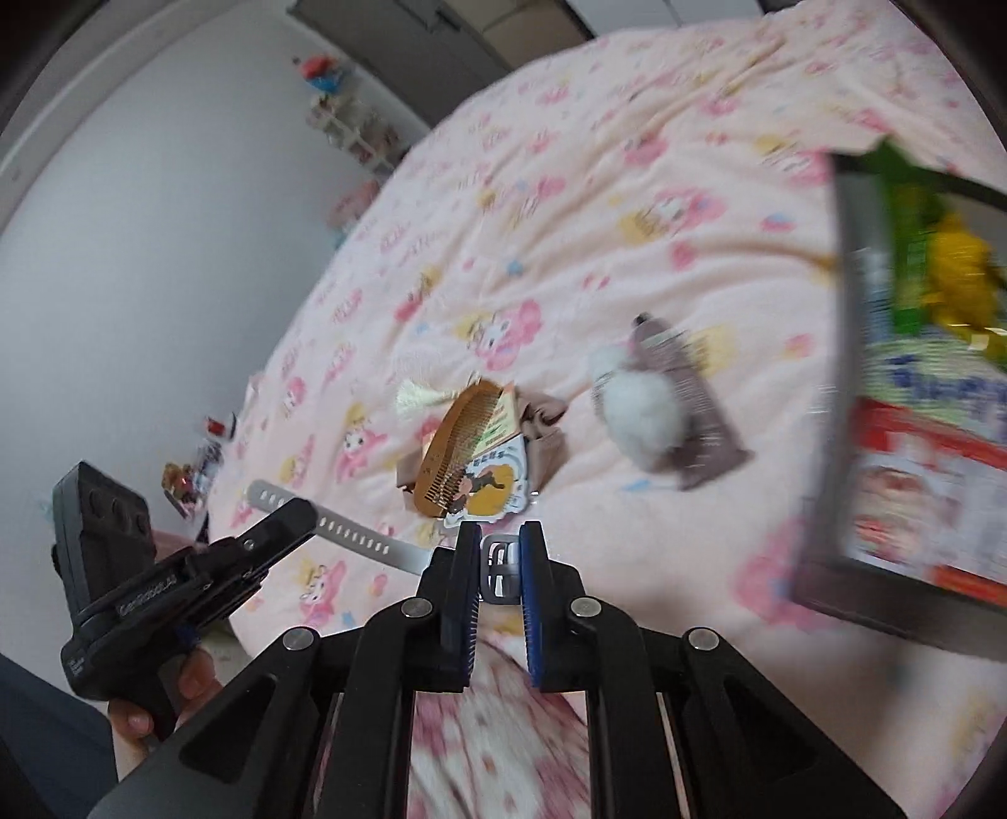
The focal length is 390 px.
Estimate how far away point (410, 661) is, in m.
0.07
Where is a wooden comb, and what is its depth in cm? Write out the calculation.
Location: (454, 441)
Edges: (421, 513), (484, 380)
Size in pixels = √((484 - 421)² + (513 - 380)²) = 147 px
Real size ≈ 12.5 cm
Depth = focal length · real size / size in pixels = 390 · 12.5 / 147 = 33.2 cm
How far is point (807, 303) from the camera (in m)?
0.19
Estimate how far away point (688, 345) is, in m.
0.24
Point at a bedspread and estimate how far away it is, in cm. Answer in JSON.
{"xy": [630, 158], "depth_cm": 35.7}
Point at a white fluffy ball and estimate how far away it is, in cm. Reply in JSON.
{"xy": [642, 410], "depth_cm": 18.4}
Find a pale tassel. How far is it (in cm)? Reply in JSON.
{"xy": [419, 397], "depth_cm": 37.6}
